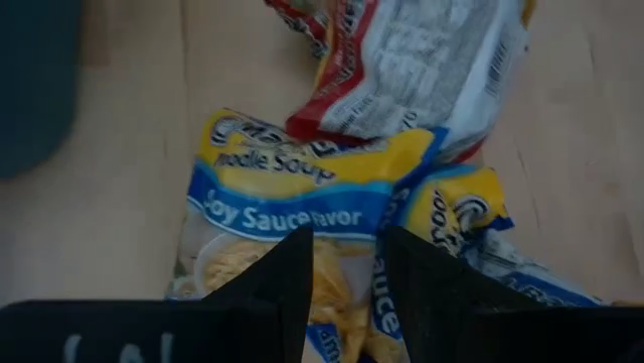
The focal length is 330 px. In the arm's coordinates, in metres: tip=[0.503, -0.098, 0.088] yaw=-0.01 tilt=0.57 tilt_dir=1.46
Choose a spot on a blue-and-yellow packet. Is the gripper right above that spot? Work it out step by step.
Blue-and-yellow packet: pixel (292, 206)
Going straight down, the gripper lands at: (351, 242)
Offset right in the image ≈ -0.022 m
Offset up in the image ≈ 0.015 m
Image right, in the arm's axes = (cos(yaw), sin(yaw)) = (cos(-0.01), sin(-0.01)) = (1.000, -0.010)
Image up, in the arm's axes = (-sin(yaw), cos(yaw)) = (0.010, 1.000)
Move = offset right × image right + offset up × image up = -0.022 × (1.000, -0.010) + 0.015 × (0.010, 1.000) = (-0.022, 0.015) m
Target = tip + move = (0.503, -0.098) + (-0.022, 0.015) = (0.481, -0.083) m
Distance to move = √((-0.022)² + 0.015²) = 0.027 m
Lined up (within 0.02 m)? 0.027 ≥ 0.02, so no
